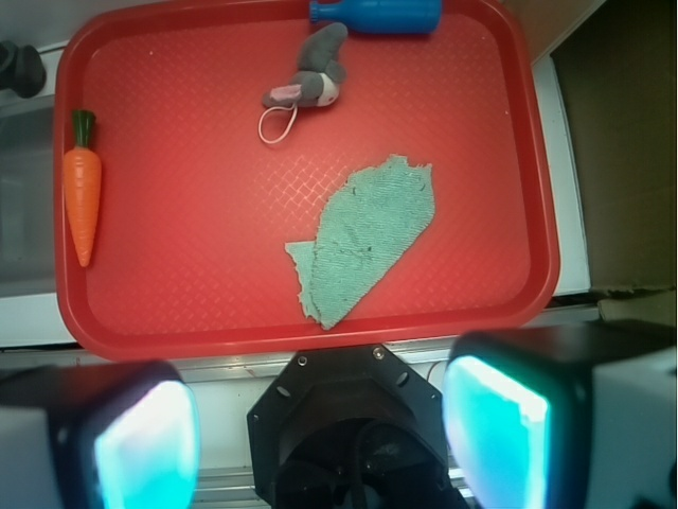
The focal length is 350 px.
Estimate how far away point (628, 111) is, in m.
0.24
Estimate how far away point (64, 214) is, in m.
0.28
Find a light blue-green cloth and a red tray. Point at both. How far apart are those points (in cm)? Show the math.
Light blue-green cloth: at (364, 239), depth ≈ 28.2 cm
Red tray: at (212, 308), depth ≈ 28.6 cm
Gap across the image ≈ 13.6 cm
Depth gap = 28.6 - 28.2 = 0.4 cm
Distance = sqrt(gap across the image^2 + depth gap^2) = sqrt(13.6^2 + 0.4^2) = 13.6 cm
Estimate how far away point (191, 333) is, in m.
0.28
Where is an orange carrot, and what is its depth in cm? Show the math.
Location: (82, 191)
Edges: (64, 188), (101, 188)
Size in the image = 101 - 64 = 37 px
True size ≈ 3.0 cm
Distance = focal length * true size / size in the image = 350 * 3.0 / 37 = 28.4 cm
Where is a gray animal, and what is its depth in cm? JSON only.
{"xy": [314, 74], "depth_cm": 26.4}
